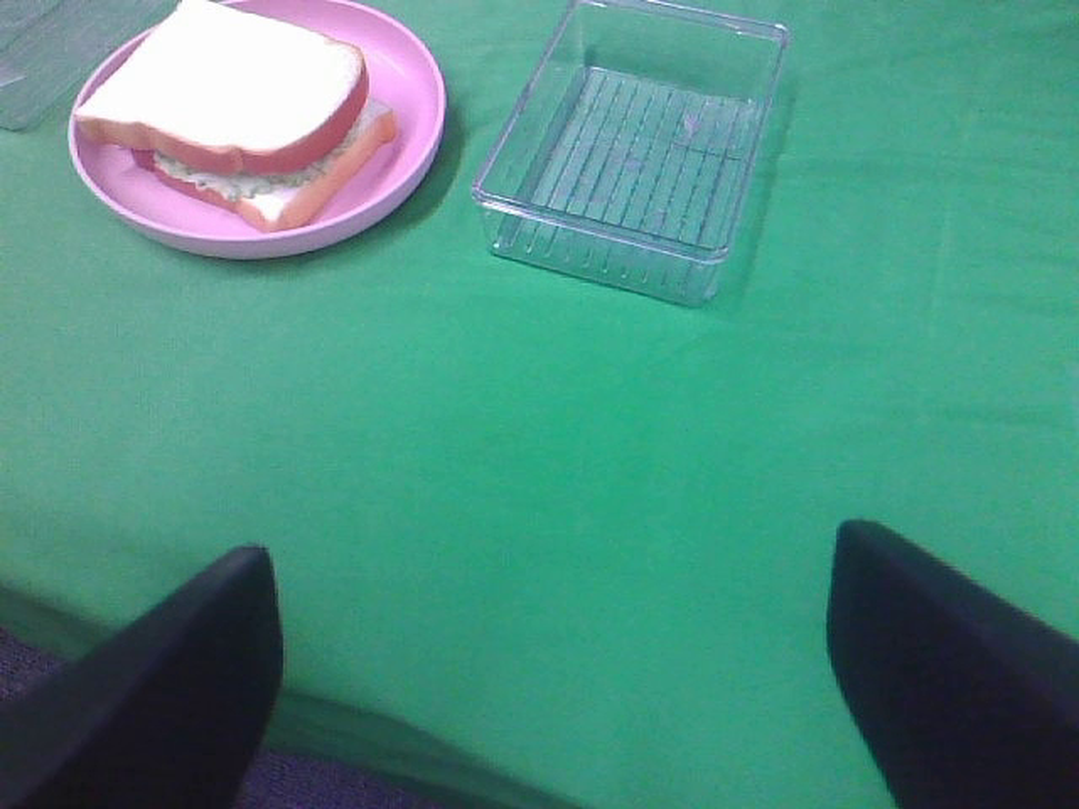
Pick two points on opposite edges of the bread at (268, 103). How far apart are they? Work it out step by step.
True size ~ 12.6 cm
Edges: (126, 62), (349, 127)
Apparent size = sqrt((349 - 126)**2 + (127 - 62)**2) = 232 px
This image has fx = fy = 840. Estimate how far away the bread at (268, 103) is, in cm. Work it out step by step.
Distance from the camera = focal length * true size / apparent size = 840 * 12.6 / 232 = 45.6 cm
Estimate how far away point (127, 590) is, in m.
0.354
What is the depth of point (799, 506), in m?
0.378
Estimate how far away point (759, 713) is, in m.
0.330
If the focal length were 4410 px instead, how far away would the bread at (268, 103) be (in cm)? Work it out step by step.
Distance from the camera = focal length * true size / apparent size = 4410 * 12.6 / 232 = 239.5 cm
